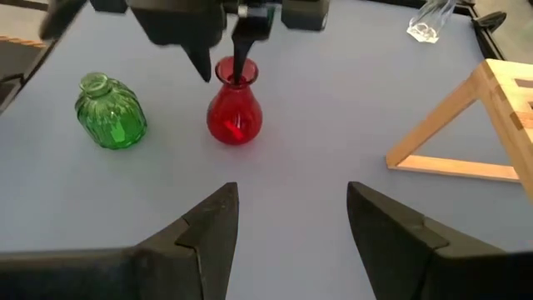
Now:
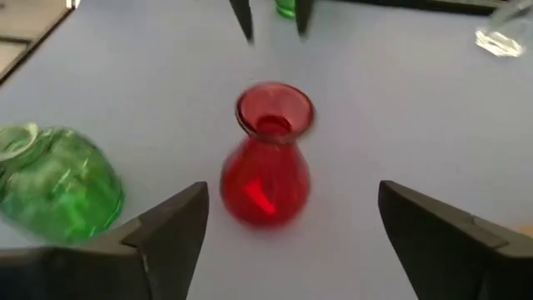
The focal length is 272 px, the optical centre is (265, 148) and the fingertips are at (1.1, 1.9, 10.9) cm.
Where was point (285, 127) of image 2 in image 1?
[242, 80]
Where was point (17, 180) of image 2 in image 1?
[94, 104]
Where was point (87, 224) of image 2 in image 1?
[127, 138]
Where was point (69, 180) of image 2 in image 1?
[120, 110]
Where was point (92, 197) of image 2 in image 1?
[130, 122]
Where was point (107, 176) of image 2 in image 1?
[139, 110]
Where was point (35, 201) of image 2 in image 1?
[102, 119]
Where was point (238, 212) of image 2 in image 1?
[218, 136]
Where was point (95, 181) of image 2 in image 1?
[133, 112]
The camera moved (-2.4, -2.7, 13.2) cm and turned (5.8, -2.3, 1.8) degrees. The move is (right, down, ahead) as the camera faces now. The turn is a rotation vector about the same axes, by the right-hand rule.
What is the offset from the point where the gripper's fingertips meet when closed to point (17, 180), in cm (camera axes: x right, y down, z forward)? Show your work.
Match in image 1: (94, 104)
Lens distortion: small
With the camera's turn undone = (94, 104) rotated by (-5.8, 2.3, -1.8) degrees = (110, 138)
Disparity in x = 110 - 17 = 93 px
Pixels from centre = 110 - 265 = -155 px
Depth = (focal length × move right - pixels from centre × move ahead) / disparity = (272 × (-2.4) - (-155) × 13.2) / 93 = (-652.8 - (-2046)) / 93 = 1393.2 / 93 = 15.0 cm
Right of the camera ≈ -13.9 cm
Down from the camera ≈ 1.8 cm
From the fingertips = (right, down, depth) - fingertips = (-13.9, 1.8, 15.0) - (1.1, 1.9, 10.9) = (-15.0, -0.1, 4.1) cm
Between the fingers? no
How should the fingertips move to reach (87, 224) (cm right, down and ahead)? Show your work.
Match in image 1: (127, 138)
Lens distortion: small
With the camera's turn undone = (127, 138) rotated by (-5.8, 2.3, -1.8) degrees = (140, 170)
Disparity in y = 170 - 224 = -54 px
Pixels from centre = 170 - 148 = 22 px
Depth = (focal length × move down - pixels from centre × move ahead) / disparity = (272 × (-2.7) - 22 × 13.2) / (-54) = (-734.4 - 290.4) / (-54) = -1024.8 / (-54) = 19.0 cm
Right of the camera = (x - centre x) × depth / focal length = (87 - 265) × 19.0 / 272 = -12.4 cm
Down from the camera = (y - centre y) × depth / focal length = (224 - 148) × 19.0 / 272 = 5.3 cm
From the fingertips = (right, down, depth) - fingertips = (-12.4, 5.3, 19.0) - (1.1, 1.9, 10.9) = (-13.5, 3.4, 8.1) cm
Between the fingers? no
